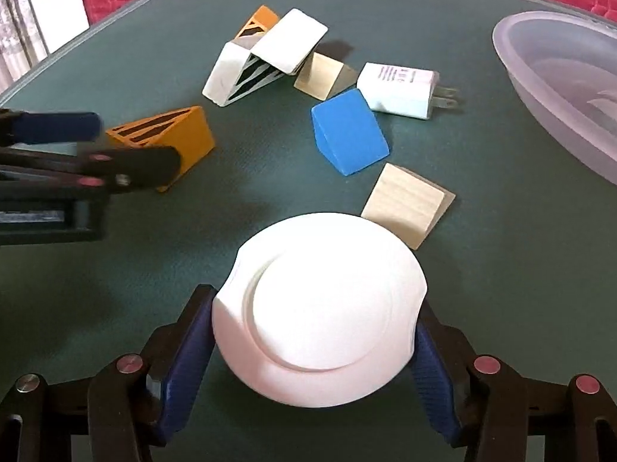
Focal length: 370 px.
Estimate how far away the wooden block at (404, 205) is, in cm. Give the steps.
Physical span ≈ 3.1 cm
Opposite edges: (373, 188), (436, 223)
Apparent span = √((436 − 373)² + (223 − 188)²) = 72 px
Distance = focal length × physical span / apparent span = 370 × 3.1 / 72 = 15.9 cm
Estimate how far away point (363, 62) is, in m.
0.257
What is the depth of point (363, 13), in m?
0.326
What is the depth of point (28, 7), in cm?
132.6
